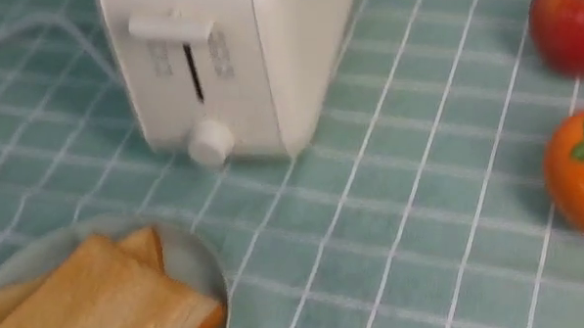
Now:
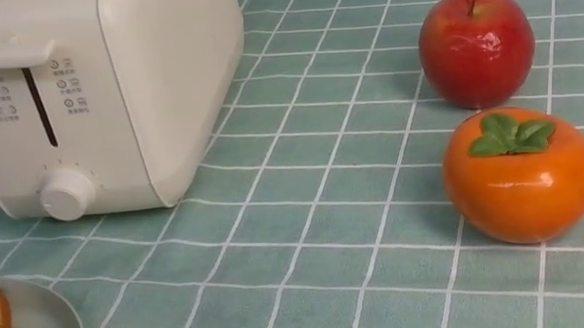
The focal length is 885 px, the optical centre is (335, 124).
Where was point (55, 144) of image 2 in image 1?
[202, 100]
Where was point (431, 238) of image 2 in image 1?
[525, 219]
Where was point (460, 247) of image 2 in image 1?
[550, 232]
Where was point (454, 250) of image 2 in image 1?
[544, 236]
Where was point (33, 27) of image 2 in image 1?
[192, 9]
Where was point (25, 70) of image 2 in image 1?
[186, 43]
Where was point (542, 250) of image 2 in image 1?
out of view
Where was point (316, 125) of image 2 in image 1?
[424, 74]
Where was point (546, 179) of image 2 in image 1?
out of view
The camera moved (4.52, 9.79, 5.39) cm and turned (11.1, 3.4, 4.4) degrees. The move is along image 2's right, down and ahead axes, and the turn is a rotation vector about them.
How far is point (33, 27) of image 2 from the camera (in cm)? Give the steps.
In image 1: (192, 9)
Lens distortion: small
Corrected for the turn = (192, 9) rotated by (-11.1, -3.4, -4.4) degrees = (136, 194)
Shift in y = 194 - 27 = 167 px
Pixels from centre = 194 - 124 = 70 px
Depth = (focal length * move down - pixels from centre * move ahead) / shift = (885 * 9.79 - 70 * 5.39) / 167 = (8664.15 - 377.3) / 167 = 8286.85 / 167 = 49.6 cm
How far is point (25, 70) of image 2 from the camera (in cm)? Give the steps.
In image 1: (186, 43)
Lens distortion: small
Corrected for the turn = (186, 43) rotated by (-11.1, -3.4, -4.4) degrees = (132, 229)
Shift in y = 229 - 70 = 159 px
Pixels from centre = 229 - 124 = 105 px
Depth = (focal length * move down - pixels from centre * move ahead) / shift = (885 * 9.79 - 105 * 5.39) / 159 = (8664.15 - 565.95) / 159 = 8098.2 / 159 = 50.9 cm
